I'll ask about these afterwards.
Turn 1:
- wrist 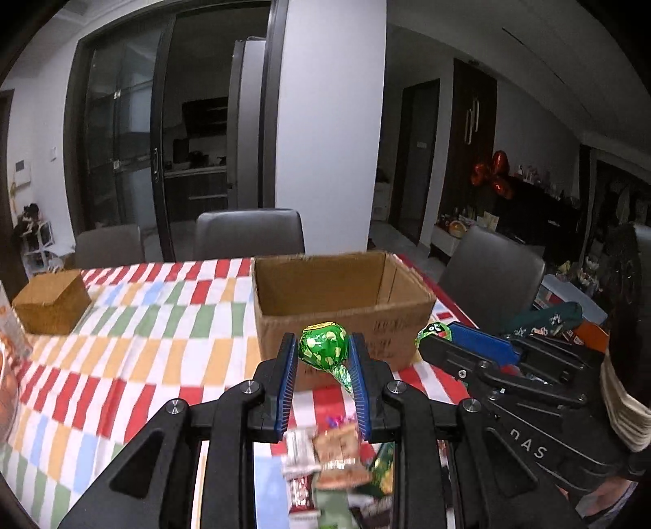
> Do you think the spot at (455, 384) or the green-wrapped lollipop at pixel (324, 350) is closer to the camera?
green-wrapped lollipop at pixel (324, 350)
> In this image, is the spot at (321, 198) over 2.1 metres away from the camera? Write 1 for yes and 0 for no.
0
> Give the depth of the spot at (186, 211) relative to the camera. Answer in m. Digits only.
3.03
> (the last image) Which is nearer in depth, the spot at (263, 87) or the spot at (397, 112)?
spot at (263, 87)
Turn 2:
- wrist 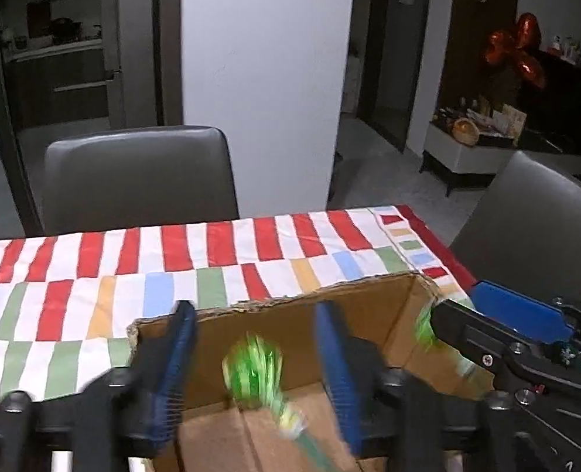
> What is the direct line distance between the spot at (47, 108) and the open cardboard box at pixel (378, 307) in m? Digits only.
3.40
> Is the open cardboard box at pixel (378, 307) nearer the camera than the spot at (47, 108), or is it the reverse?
open cardboard box at pixel (378, 307)
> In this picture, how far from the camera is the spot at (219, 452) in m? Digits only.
0.28
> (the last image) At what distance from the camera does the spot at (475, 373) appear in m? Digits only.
0.23
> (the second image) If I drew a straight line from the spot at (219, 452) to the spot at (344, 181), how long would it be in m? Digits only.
2.13
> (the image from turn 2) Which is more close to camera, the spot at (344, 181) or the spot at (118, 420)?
spot at (118, 420)
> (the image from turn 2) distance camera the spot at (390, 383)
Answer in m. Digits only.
0.08
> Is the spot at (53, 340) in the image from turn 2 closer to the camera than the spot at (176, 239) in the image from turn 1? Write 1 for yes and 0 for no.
1
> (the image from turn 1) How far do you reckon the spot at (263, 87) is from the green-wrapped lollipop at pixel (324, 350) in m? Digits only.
1.47
